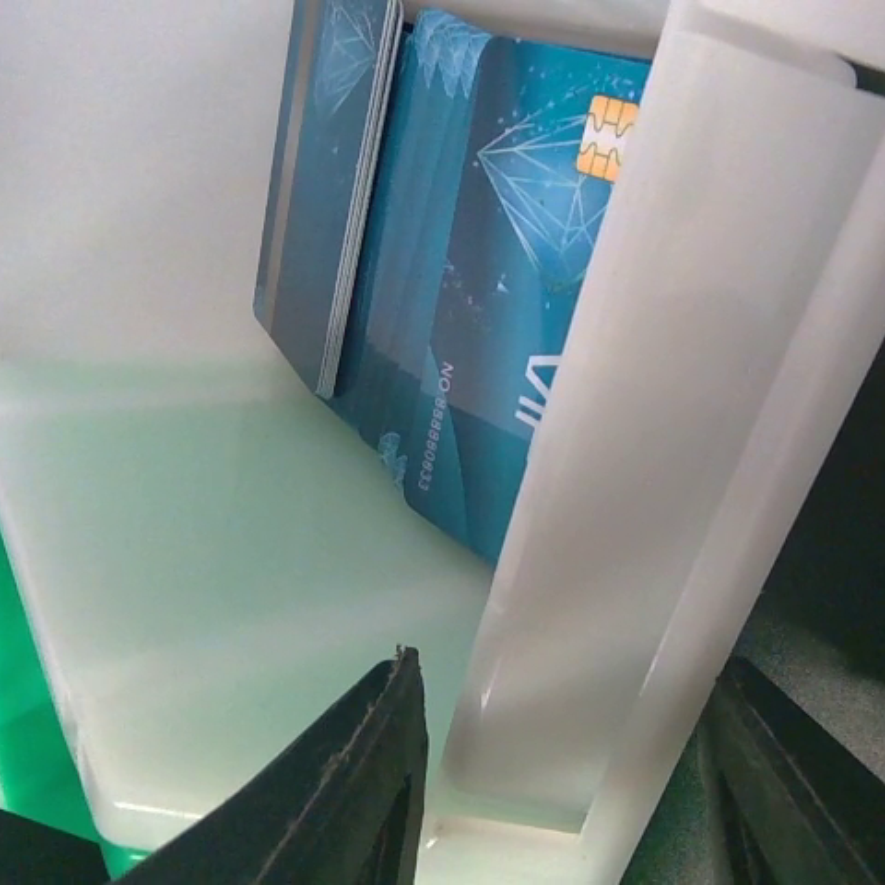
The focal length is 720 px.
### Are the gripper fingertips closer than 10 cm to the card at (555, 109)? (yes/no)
Yes.

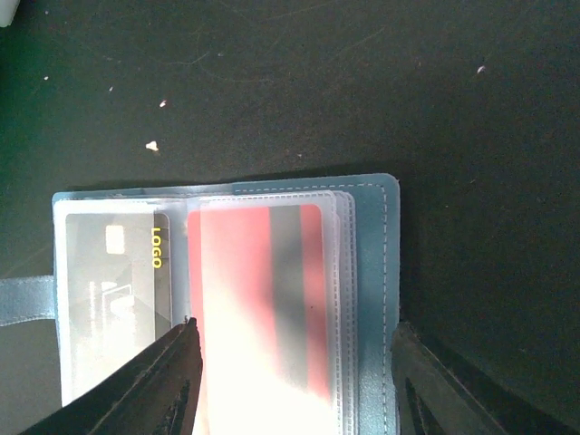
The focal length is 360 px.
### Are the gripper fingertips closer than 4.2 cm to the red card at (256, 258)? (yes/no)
Yes.

